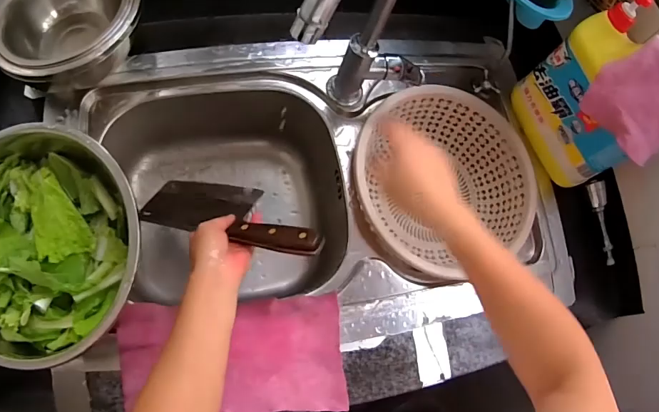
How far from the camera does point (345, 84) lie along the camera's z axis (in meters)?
0.607

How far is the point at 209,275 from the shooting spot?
43.5 centimetres

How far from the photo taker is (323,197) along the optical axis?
74.2 centimetres

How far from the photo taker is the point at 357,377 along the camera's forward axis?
1.778ft

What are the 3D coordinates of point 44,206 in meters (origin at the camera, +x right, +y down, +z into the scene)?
(-0.330, 0.002, 0.434)

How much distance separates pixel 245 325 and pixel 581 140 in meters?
0.550

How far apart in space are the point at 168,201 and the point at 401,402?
805 mm

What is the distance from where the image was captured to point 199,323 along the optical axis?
15.87 inches

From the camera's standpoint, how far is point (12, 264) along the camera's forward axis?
1.279 feet

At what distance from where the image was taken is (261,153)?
2.427 ft

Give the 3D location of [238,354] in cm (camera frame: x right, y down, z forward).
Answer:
(-10.8, 18.5, 51.5)

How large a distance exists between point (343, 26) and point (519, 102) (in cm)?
32.2

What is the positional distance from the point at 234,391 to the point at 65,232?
0.280 meters

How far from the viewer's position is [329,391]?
520 millimetres

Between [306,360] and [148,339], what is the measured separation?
0.198 m

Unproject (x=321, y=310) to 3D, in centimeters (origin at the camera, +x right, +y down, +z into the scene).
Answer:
(-0.9, 13.3, 55.0)

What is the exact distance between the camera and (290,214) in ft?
2.548

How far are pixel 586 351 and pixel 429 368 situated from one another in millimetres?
286
